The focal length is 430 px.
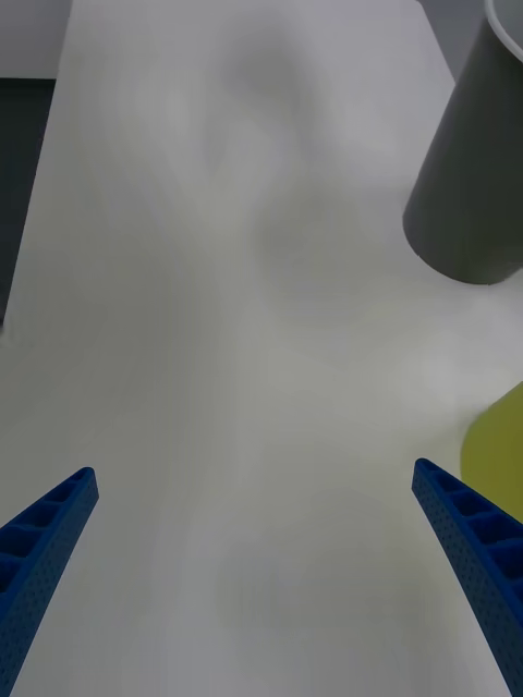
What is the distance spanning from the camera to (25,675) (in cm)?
29.6

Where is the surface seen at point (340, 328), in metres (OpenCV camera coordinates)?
(0.089, -0.025, 0.458)

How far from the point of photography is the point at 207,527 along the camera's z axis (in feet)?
1.17

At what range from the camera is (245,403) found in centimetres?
41.0

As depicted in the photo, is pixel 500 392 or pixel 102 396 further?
pixel 500 392

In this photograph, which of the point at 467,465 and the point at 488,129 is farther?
the point at 467,465

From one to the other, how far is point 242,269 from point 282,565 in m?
0.30

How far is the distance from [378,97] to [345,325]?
0.41 m

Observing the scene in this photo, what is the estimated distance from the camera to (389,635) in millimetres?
335

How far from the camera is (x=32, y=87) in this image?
1.68m

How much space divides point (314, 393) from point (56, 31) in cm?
176.2

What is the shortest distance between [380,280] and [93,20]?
0.60m

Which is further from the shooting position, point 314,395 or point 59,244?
point 59,244

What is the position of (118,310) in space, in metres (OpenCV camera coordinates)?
(-0.141, -0.042, 0.435)

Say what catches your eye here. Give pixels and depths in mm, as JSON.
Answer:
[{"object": "gray bin", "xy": [472, 184], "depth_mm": 396}, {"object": "green bin", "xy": [495, 442], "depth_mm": 352}]

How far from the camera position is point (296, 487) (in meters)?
0.38

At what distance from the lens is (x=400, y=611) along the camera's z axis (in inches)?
13.51

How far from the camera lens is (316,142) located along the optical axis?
588 millimetres
